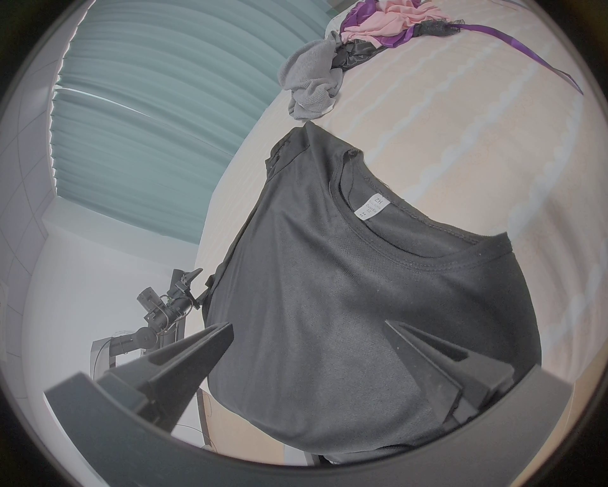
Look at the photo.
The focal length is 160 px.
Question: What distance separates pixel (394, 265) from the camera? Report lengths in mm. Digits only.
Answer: 120

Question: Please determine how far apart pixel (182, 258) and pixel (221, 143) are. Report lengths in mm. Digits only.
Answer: 1781

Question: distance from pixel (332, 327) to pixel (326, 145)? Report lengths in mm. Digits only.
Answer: 231

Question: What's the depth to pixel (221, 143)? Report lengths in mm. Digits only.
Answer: 1303

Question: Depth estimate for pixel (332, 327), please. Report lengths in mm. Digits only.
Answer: 144

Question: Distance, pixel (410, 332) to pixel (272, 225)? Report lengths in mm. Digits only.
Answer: 247

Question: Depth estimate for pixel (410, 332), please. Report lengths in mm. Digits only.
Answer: 69

